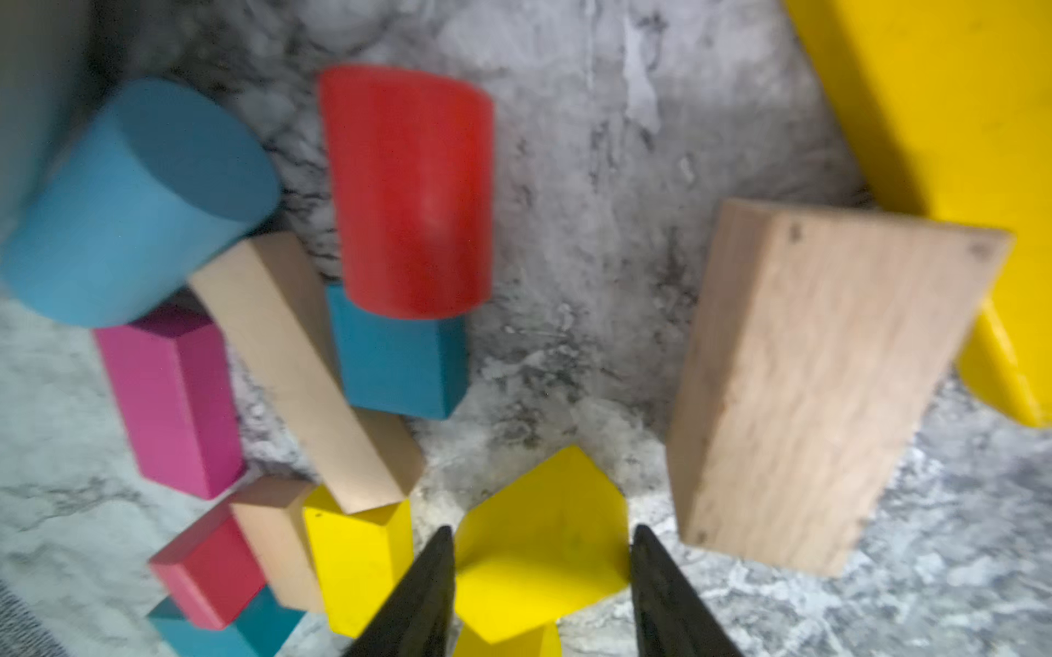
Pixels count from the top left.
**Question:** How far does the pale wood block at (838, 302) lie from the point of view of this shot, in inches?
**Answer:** The depth is 2 in.

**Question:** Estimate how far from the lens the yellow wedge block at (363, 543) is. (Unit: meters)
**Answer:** Estimated at 0.11 m.

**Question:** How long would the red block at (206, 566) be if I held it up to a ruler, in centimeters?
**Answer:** About 3 cm.

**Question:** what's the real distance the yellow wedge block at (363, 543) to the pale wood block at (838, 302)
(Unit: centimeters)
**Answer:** My estimate is 13 cm.

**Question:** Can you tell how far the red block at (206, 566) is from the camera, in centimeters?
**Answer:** Maybe 12 cm.

